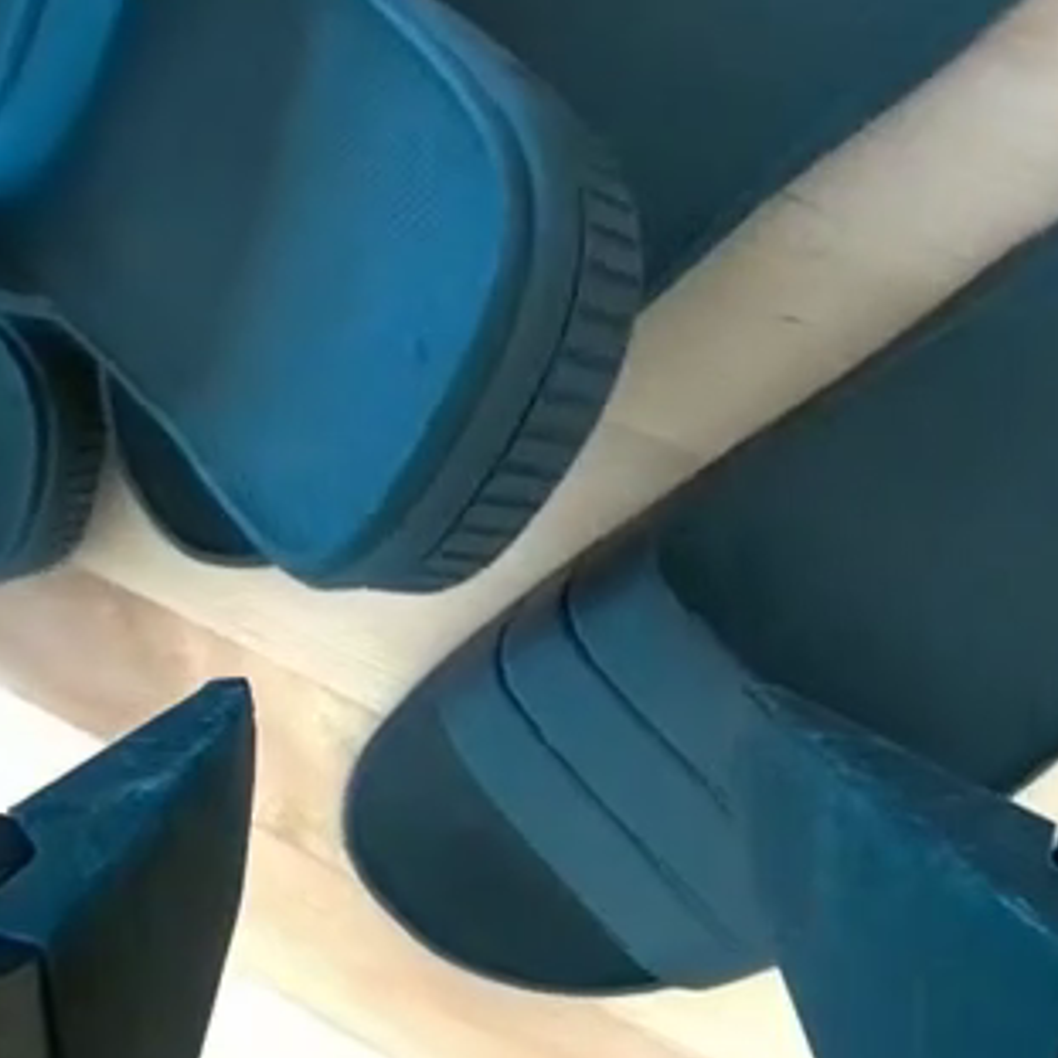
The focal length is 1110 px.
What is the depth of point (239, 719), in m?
0.097
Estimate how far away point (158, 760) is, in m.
0.084
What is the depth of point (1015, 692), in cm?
22.6
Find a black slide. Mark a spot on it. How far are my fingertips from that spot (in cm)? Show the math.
Where the fingertips would meet: at (499, 731), depth ≈ 11.0 cm
Black slide: at (974, 546), depth ≈ 22.5 cm
Forward = object depth - fingertip depth = 22.5 - 11.0 = 11.5 cm
Right of the fingertips ≈ 10.8 cm
Down from the fingertips ≈ -1.8 cm
Total distance = sqrt(forward^2 + right^2 + down^2) = sqrt(11.5^2 + 10.8^2 + (-1.8)^2) = 15.9 cm
